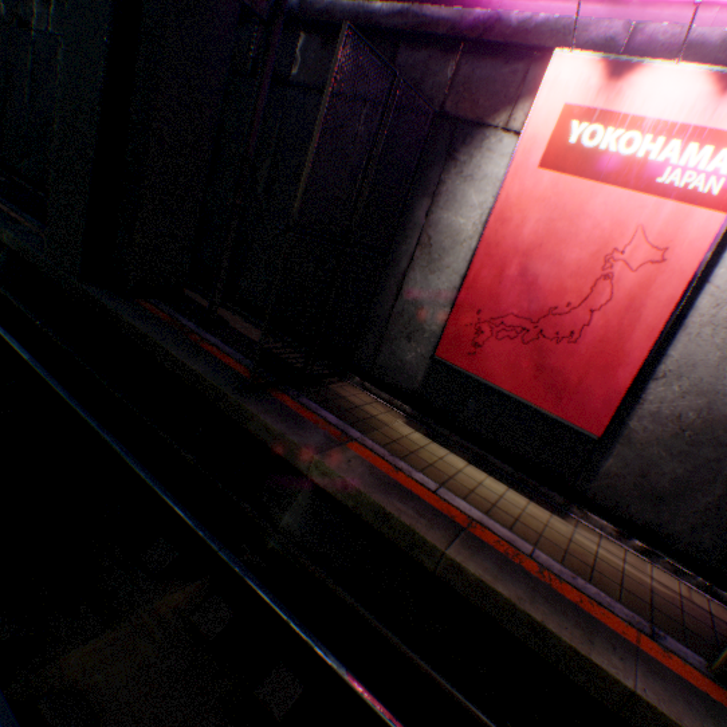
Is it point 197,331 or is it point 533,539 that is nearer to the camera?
point 533,539

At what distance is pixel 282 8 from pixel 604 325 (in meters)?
6.98

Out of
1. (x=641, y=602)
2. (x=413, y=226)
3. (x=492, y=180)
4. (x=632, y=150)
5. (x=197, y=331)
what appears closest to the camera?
(x=641, y=602)

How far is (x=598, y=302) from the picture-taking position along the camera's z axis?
5416mm

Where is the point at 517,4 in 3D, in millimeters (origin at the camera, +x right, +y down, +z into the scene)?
(2385, -5521, 6668)

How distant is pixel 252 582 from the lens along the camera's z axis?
14.8 feet

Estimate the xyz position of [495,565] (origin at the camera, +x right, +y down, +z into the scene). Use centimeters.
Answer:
(147, 224, 463)

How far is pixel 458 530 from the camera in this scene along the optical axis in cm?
502

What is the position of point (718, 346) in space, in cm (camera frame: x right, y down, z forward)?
(453, -21, 525)

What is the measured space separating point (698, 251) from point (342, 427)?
16.6 ft

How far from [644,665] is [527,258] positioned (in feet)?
15.8

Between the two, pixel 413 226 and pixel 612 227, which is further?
pixel 413 226

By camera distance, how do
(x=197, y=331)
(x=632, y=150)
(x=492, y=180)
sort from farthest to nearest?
(x=197, y=331), (x=492, y=180), (x=632, y=150)

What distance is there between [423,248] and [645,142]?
3.47m

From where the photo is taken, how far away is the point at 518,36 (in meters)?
6.20

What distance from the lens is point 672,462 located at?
5608 mm

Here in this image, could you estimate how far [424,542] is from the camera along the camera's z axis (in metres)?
4.74

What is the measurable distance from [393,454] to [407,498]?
39.7 inches

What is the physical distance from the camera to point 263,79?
738cm

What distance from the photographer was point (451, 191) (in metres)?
7.14

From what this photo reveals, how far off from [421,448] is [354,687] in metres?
3.45

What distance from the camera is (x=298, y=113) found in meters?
8.85

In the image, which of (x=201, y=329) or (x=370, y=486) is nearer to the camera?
(x=370, y=486)
